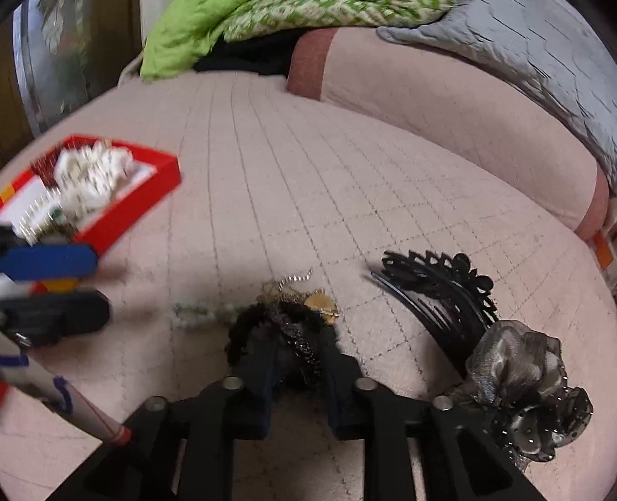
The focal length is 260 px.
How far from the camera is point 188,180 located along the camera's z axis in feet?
0.702

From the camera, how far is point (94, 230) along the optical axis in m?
0.130

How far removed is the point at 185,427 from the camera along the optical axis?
0.056 meters

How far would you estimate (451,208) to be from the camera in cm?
24.4

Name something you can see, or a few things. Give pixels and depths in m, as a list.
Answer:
- black comb (437, 294): 0.145 m
- black scrunchie (239, 329): 0.124 m

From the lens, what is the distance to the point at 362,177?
24.9 centimetres

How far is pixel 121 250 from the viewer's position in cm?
15.5

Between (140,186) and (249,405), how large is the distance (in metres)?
0.176

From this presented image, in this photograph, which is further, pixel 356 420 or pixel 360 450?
pixel 360 450

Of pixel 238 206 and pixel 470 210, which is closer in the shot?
pixel 238 206

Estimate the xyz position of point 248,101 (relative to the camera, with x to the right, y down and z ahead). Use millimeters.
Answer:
(-99, -261, 379)

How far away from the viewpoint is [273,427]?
10.2 centimetres

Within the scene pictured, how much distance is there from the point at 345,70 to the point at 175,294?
1.559 ft

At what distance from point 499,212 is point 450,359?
0.239m

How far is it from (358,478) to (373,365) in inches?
2.60

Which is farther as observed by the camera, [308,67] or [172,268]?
[308,67]

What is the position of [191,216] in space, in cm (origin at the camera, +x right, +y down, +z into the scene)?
(-9.1, -2.8, 18.5)

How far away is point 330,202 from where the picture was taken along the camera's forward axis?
21.6cm
